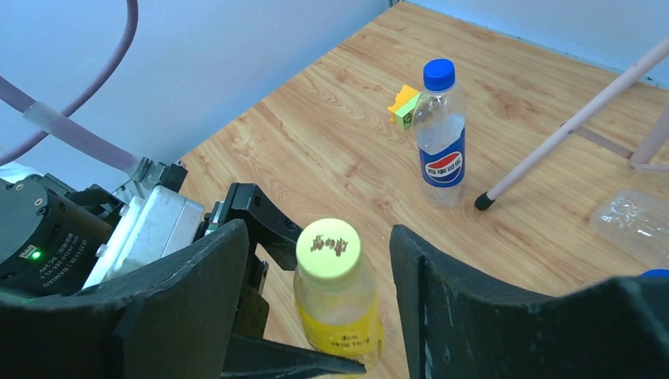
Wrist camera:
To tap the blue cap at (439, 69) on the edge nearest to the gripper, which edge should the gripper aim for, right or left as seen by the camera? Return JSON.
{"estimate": "left"}
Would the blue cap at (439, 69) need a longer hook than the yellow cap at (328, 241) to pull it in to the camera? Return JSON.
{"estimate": "yes"}
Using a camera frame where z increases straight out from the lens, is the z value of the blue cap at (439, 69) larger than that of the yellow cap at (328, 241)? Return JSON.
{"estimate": "yes"}
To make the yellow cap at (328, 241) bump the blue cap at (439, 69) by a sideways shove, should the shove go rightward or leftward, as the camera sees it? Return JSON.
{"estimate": "rightward"}
